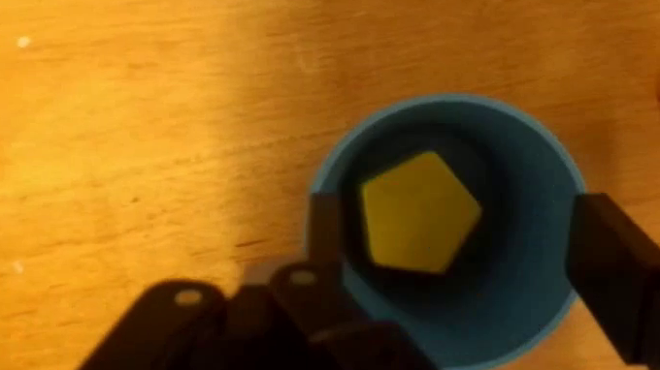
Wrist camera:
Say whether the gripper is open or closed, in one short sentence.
The gripper is open.

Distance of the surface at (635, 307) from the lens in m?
0.133 m

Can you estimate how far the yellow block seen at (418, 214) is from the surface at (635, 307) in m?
0.108 m

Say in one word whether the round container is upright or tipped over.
Upright

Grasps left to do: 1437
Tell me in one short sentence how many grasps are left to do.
There are 1437 grasps left to do.

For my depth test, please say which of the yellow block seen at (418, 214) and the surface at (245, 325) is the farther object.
The yellow block seen at (418, 214)

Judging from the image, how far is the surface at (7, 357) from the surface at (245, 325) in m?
0.228 m

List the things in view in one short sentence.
A blue cup with a yellow pentagonal block inside it, a wooden surface and dark gripper fingers are in view.

